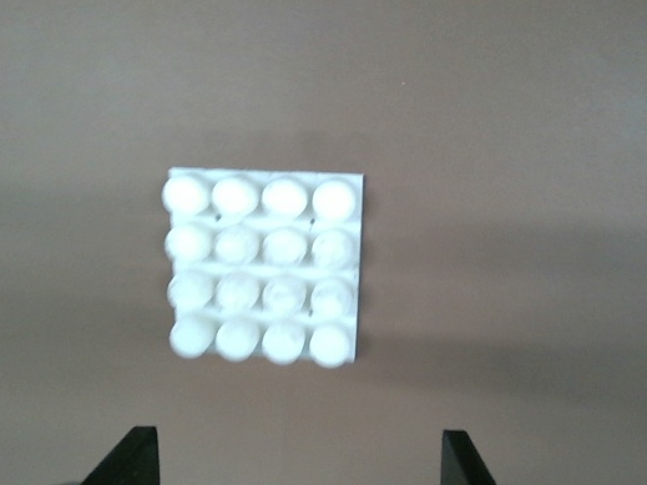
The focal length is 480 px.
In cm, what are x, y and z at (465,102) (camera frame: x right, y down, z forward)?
(8.7, -8.5, 29.7)

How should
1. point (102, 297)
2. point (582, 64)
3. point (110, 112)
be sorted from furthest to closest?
1. point (102, 297)
2. point (110, 112)
3. point (582, 64)

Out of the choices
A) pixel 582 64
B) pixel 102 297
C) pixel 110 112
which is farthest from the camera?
pixel 102 297

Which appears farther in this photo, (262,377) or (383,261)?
(262,377)

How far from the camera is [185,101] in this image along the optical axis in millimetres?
317

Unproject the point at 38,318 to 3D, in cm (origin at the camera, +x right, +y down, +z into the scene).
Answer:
(-21.0, 5.6, 35.5)

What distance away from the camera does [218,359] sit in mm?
345

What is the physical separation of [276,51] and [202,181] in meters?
0.09

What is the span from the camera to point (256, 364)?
1.124 feet

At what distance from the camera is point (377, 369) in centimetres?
33.2

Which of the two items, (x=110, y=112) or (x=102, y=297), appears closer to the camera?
(x=110, y=112)

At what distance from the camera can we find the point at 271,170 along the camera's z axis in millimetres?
319

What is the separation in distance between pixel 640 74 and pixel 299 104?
0.670ft

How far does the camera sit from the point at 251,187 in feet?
1.00

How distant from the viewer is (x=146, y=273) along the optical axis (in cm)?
34.1

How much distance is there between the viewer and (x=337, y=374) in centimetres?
33.6

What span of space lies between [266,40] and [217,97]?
0.154ft

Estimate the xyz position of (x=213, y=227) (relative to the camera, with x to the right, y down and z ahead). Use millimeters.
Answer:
(-73, -10, 325)

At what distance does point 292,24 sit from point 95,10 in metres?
0.13

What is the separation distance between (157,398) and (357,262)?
0.18 metres

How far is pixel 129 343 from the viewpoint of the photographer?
1.149ft

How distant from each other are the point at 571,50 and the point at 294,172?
0.18m

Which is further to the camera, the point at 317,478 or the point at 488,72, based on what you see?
the point at 317,478
